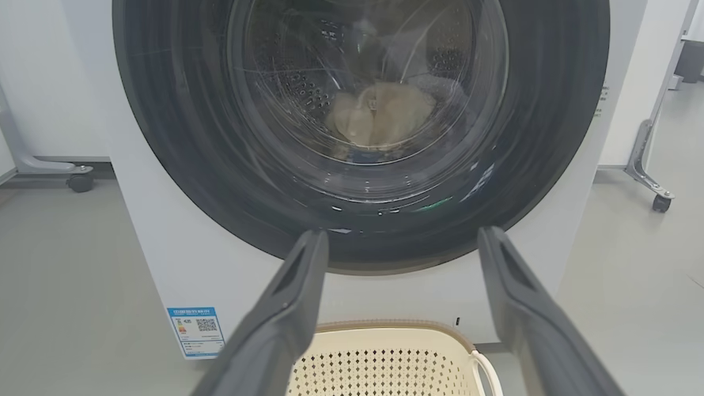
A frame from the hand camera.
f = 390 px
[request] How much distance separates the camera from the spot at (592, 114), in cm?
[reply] 37.6 cm
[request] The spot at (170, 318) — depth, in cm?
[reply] 59.3 cm
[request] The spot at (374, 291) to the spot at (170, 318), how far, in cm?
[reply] 30.4 cm
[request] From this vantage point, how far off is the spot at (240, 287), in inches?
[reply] 22.0 in
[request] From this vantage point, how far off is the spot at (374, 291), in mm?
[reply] 555 mm
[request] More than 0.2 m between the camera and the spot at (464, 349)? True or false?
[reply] true
